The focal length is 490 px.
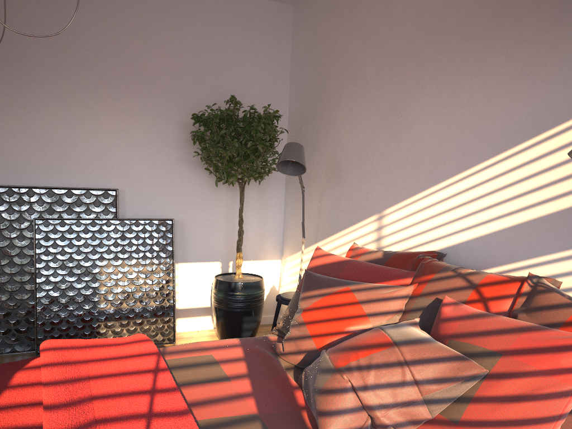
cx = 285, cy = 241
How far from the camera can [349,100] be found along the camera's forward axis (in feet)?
11.8

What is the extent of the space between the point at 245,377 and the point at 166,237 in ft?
7.12

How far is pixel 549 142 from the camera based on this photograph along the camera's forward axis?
216 centimetres

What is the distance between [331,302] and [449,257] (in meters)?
0.77

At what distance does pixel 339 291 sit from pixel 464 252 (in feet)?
2.38

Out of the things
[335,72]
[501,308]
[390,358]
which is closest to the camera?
[390,358]

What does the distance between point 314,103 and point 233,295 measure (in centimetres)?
171

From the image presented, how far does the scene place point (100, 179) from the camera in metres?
3.91

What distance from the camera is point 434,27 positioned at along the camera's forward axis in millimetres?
2802

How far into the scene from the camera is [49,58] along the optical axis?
12.0ft

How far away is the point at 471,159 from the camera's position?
2567mm

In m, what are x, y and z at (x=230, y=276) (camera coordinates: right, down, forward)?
(-0.47, 0.30, 4.19)

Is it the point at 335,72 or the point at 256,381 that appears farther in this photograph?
the point at 335,72

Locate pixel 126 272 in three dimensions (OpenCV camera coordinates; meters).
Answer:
(-1.25, 0.24, 3.89)

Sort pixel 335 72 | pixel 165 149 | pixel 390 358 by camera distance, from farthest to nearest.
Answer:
pixel 165 149, pixel 335 72, pixel 390 358

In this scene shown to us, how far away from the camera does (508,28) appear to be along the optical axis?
7.71ft

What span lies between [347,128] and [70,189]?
214cm

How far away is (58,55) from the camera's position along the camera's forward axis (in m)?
3.68

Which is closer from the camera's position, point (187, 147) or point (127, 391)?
point (127, 391)

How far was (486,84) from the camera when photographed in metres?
2.47

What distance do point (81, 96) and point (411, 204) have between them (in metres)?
2.61

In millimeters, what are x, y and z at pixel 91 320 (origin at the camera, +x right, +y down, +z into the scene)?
(-1487, 601, 3779)

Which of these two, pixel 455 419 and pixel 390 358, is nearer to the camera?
pixel 455 419
